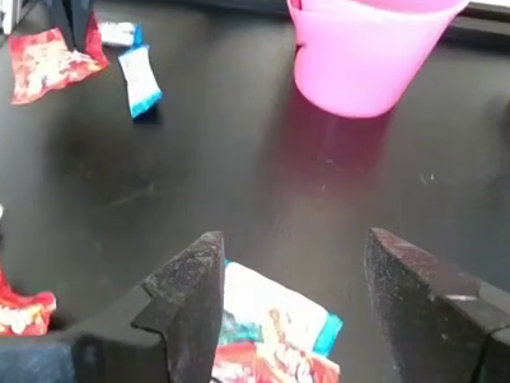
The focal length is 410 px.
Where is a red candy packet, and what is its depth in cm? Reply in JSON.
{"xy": [48, 66], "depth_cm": 39.5}
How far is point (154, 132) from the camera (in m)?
0.365
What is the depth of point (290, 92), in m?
0.417
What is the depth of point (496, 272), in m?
0.307
